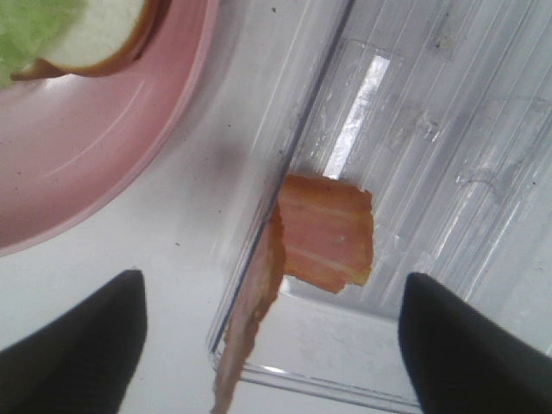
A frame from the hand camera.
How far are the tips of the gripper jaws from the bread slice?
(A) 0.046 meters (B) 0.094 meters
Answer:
(B) 0.094 meters
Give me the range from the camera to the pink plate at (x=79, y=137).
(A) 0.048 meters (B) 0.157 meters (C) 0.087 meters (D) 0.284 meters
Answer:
(B) 0.157 meters
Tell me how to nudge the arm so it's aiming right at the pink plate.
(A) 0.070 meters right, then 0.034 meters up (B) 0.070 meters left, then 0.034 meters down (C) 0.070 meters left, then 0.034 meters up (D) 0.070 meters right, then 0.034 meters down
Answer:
(C) 0.070 meters left, then 0.034 meters up
